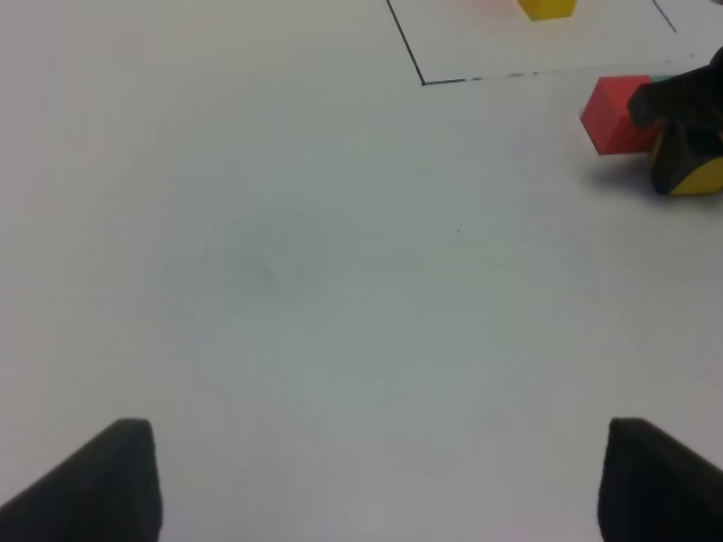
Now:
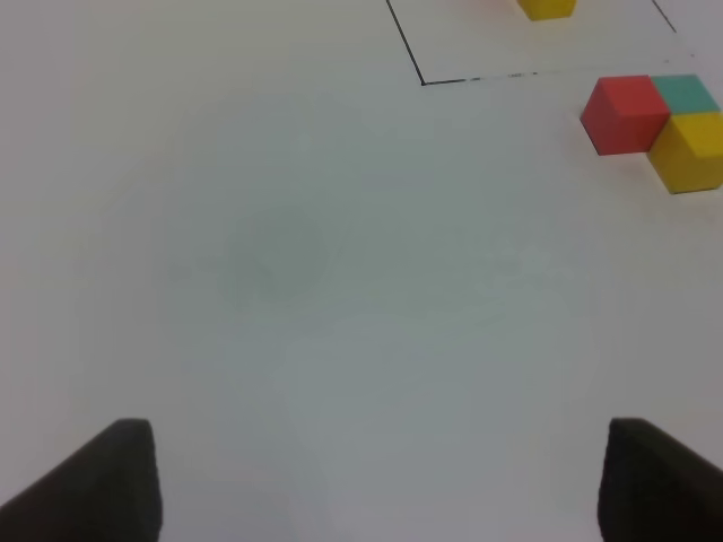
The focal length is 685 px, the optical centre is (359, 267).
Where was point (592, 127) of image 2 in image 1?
[592, 126]
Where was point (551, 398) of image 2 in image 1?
[550, 398]
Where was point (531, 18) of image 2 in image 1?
[531, 18]
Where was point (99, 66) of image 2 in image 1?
[100, 65]
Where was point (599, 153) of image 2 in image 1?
[599, 152]
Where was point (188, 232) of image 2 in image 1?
[187, 231]
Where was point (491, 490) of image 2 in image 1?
[490, 490]
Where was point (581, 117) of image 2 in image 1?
[581, 117]
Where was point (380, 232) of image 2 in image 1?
[379, 231]
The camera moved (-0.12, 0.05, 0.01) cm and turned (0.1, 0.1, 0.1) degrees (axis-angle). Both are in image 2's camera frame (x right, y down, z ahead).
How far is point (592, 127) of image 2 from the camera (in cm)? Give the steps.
In image 1: (592, 126)
Lens distortion: small
With the camera's turn undone = (592, 126) rotated by (-0.1, -0.1, -0.1) degrees = (590, 127)
Disparity in x = 590 - 592 = -2 px, too small to triangulate
Depth by eye: about 48.7 cm
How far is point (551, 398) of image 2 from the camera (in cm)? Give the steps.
In image 1: (550, 398)
Lens distortion: small
With the camera's turn undone = (550, 398) rotated by (-0.1, -0.1, -0.1) degrees = (549, 399)
Disparity in x = 549 - 551 = -2 px, too small to triangulate
Depth by eye: about 37.0 cm
